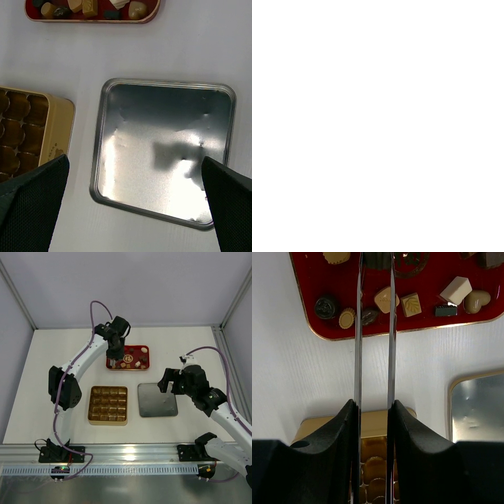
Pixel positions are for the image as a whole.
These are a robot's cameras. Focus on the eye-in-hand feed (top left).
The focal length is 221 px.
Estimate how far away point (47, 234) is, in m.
0.12
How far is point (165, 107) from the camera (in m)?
0.30
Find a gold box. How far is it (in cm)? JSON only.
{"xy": [8, 134], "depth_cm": 33.5}
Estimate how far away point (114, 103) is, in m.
0.33
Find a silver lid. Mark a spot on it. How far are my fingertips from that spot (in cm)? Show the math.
Where the fingertips would meet: pixel (134, 161), depth ≈ 14.9 cm
Silver lid: pixel (165, 145), depth ≈ 30.1 cm
Forward = object depth - fingertip depth = 30.1 - 14.9 = 15.2 cm
Right of the fingertips ≈ 4.0 cm
Down from the fingertips ≈ -0.3 cm
Straight-line distance = sqrt(forward^2 + right^2 + down^2) = sqrt(15.2^2 + 4.0^2 + (-0.3)^2) = 15.7 cm
